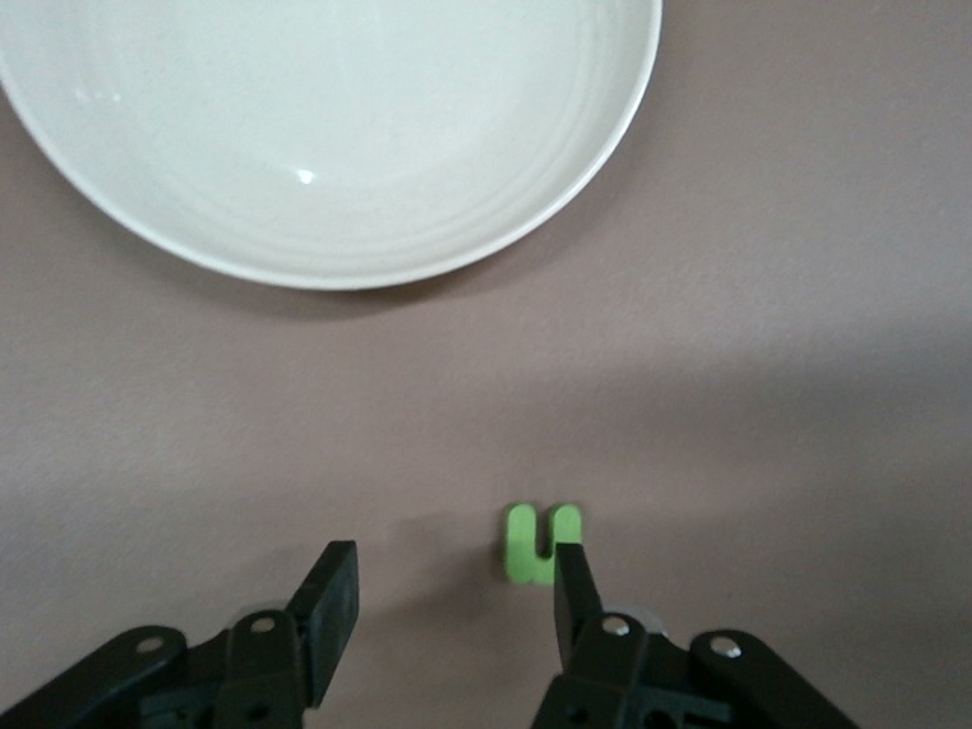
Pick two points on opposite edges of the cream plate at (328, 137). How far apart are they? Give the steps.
Actual span ≈ 15.8 cm
Edge pixels: (38, 145), (615, 145)
Apparent span = 615 - 38 = 577 px
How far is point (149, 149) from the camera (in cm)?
17.6
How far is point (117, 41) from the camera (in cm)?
17.9
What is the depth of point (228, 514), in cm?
18.1
